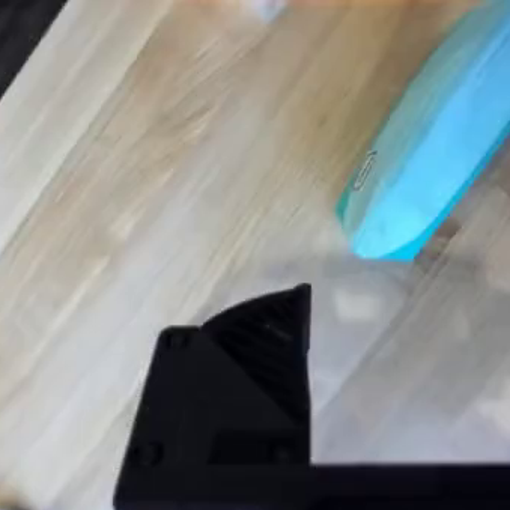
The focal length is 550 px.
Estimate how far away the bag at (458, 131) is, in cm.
40.9
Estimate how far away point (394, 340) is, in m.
0.454
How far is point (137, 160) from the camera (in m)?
0.490
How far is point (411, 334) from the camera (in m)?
0.453
